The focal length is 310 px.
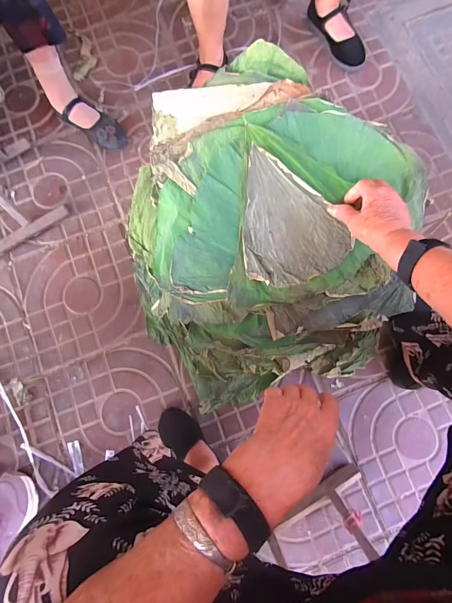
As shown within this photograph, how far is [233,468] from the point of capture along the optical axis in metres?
0.241

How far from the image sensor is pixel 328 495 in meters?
0.636

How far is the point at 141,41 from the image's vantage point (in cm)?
100.4

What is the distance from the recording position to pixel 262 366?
0.684 metres

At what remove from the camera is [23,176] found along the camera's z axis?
0.929 m

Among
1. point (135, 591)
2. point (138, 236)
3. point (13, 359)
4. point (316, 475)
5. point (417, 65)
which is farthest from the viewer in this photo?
point (417, 65)

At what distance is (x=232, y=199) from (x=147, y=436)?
427 millimetres

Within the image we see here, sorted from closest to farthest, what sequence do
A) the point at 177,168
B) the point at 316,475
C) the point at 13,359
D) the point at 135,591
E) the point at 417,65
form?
1. the point at 135,591
2. the point at 316,475
3. the point at 177,168
4. the point at 13,359
5. the point at 417,65

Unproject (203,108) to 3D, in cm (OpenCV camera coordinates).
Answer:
(-3.5, -33.6, 58.2)

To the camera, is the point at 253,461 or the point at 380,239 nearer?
the point at 253,461

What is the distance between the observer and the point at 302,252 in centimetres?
51.4

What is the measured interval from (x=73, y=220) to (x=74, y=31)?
2.013 ft

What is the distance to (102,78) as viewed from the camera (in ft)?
3.227

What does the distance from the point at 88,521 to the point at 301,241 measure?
45.2cm

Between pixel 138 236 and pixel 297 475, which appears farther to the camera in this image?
pixel 138 236

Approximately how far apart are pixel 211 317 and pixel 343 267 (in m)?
0.235

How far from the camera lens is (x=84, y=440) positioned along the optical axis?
74.0cm

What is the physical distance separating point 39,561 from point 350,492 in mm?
649

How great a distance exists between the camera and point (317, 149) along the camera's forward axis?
522 mm

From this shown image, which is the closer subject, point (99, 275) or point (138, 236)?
point (138, 236)

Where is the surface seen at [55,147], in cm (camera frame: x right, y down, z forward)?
(-46.7, -42.4, 94.4)

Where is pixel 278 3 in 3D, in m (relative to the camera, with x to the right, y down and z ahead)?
(0.164, -0.889, 0.996)

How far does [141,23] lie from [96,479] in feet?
4.043
